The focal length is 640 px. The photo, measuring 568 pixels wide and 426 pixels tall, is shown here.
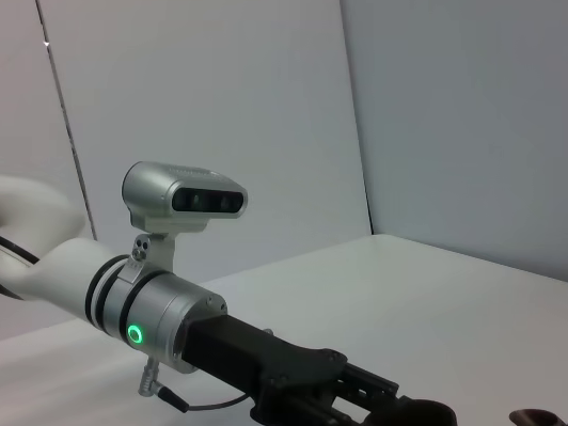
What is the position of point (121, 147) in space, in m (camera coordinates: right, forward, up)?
(-0.207, 0.820, 0.083)

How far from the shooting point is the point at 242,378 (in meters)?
0.401

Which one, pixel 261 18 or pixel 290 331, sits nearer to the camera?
pixel 290 331

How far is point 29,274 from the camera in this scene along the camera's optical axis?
1.586ft

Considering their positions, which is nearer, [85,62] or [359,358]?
[359,358]

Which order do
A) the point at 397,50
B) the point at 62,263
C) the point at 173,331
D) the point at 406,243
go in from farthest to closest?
the point at 406,243, the point at 397,50, the point at 62,263, the point at 173,331

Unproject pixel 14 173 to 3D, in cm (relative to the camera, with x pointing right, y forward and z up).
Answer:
(-32.2, 77.4, 4.7)

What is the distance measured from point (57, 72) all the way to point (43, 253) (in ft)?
1.183

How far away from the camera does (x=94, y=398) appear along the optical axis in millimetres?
584

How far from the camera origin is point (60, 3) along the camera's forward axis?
0.768m

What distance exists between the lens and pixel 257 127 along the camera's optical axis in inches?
35.13

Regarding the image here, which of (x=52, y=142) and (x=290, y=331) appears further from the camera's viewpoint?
(x=52, y=142)

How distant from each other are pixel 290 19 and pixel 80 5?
0.912ft

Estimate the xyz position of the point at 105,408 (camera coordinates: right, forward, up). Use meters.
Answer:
(-0.154, 0.561, -0.168)

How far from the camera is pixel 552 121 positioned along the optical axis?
649 millimetres

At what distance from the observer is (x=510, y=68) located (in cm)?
67.8

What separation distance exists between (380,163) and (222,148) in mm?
232

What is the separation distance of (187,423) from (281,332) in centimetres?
17.5

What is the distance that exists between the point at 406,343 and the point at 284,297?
0.697ft

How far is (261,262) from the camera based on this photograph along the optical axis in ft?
3.020

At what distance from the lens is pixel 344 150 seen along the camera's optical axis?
0.954 m

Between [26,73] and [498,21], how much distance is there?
53.3 centimetres

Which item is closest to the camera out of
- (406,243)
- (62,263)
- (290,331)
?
(62,263)
